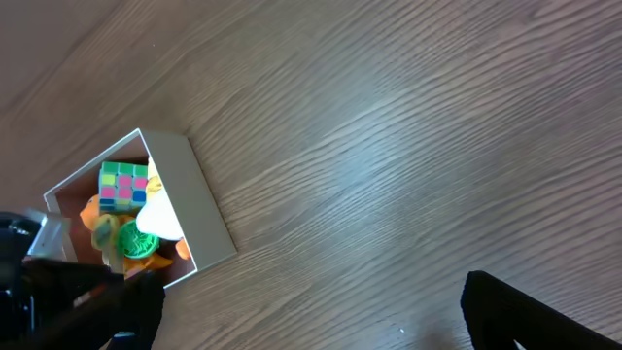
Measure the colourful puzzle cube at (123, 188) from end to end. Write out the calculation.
Actual size ≈ 6.6 cm
Opposite edges: (123, 163), (123, 211)
Size in pixels = 211 - 163 = 48 px
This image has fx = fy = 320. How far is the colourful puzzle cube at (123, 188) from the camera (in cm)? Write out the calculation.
Depth = focal length × actual size / size in pixels = 320 × 6.6 / 48 = 44.0 cm
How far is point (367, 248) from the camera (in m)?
0.39
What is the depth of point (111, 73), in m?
0.52
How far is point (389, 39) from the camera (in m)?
0.39
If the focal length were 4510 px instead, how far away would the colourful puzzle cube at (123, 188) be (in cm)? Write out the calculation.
Depth = focal length × actual size / size in pixels = 4510 × 6.6 / 48 = 620.1 cm
